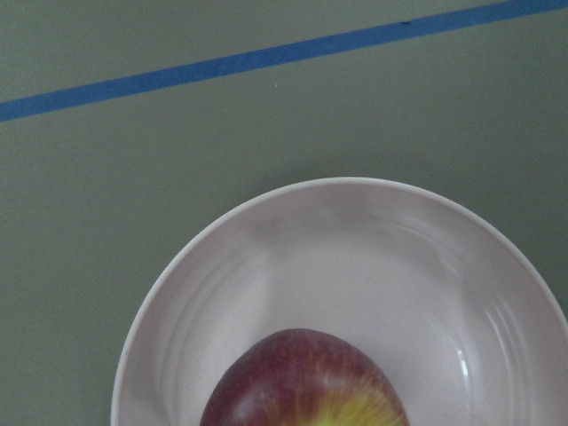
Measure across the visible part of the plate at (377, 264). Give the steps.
Actual size ≈ 17.6 cm
Opposite edges: (144, 301), (556, 301)
Size in the image = 556 - 144 = 412 px
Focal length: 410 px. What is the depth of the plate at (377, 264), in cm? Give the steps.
Depth = focal length * actual size / size in the image = 410 * 17.6 / 412 = 17.5 cm
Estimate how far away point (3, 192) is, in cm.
20.3
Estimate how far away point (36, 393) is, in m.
0.193
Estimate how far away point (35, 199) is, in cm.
20.3
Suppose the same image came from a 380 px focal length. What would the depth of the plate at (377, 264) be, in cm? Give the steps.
Depth = focal length * actual size / size in the image = 380 * 17.6 / 412 = 16.2 cm
